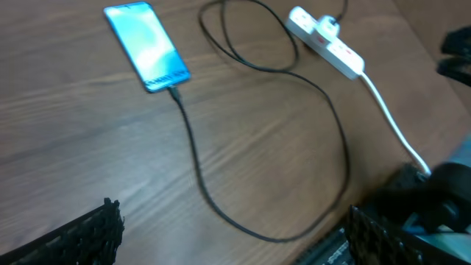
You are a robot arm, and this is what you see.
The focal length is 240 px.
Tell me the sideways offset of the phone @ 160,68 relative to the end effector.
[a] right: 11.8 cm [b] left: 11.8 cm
[b]

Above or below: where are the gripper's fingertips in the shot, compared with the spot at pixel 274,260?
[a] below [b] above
[b]

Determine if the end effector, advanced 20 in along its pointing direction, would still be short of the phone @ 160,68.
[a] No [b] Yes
[a]

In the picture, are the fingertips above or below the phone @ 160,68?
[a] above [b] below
[b]

